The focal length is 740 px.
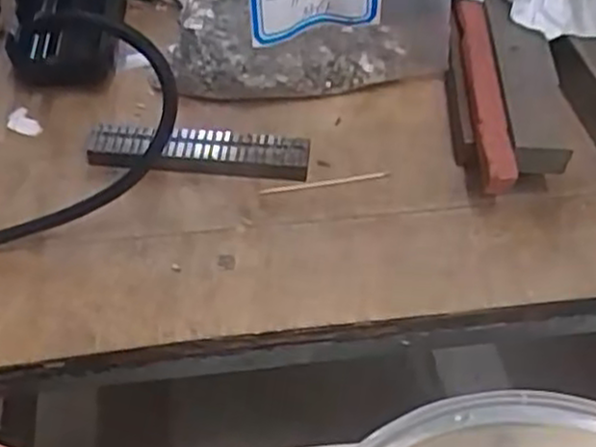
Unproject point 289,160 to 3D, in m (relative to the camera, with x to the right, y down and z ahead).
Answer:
(-0.004, -0.028, 0.326)

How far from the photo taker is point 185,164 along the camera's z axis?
0.328 metres

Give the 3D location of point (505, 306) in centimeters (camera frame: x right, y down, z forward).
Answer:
(8.0, 3.2, 29.4)

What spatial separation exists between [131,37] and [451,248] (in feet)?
0.506

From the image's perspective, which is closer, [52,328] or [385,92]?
[52,328]

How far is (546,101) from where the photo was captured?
32.6 centimetres

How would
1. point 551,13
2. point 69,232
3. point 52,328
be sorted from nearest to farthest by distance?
point 52,328 → point 69,232 → point 551,13

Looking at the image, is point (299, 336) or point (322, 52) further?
point (322, 52)

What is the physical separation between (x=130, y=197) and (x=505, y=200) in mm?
163

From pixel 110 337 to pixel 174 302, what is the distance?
28 mm

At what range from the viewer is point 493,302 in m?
0.292

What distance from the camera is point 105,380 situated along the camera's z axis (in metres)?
0.330

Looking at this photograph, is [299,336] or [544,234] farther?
[544,234]

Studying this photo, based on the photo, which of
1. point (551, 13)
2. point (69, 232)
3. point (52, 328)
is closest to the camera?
point (52, 328)

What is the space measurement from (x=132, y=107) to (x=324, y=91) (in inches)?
3.68

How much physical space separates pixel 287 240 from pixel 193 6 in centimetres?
13.3

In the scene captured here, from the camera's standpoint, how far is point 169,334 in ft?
0.913

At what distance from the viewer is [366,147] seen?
0.348 m

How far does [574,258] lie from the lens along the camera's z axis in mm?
307

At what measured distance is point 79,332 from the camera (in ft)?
0.905

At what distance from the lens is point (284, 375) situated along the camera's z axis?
0.348m

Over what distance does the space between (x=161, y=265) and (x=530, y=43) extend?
0.199 meters

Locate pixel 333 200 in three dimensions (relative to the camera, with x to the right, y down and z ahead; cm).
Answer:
(1.5, -1.0, 32.4)
